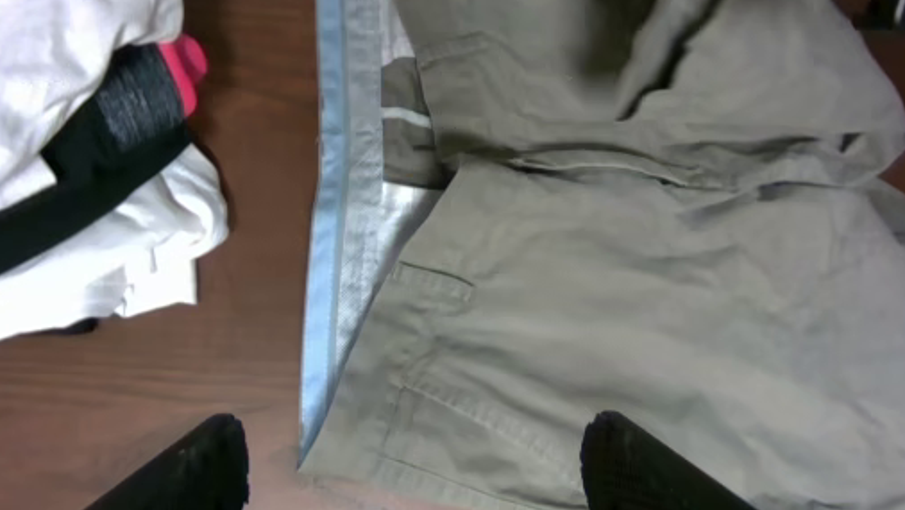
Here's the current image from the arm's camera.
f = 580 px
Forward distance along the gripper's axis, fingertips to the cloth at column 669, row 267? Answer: around 26.7 cm
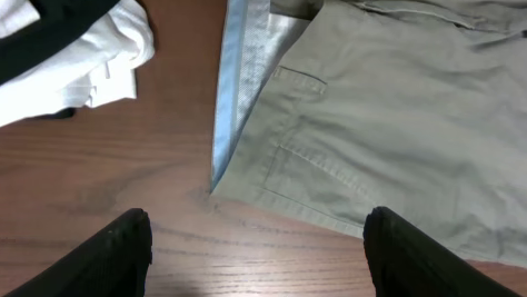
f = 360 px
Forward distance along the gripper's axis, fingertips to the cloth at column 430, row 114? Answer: around 24.5 cm
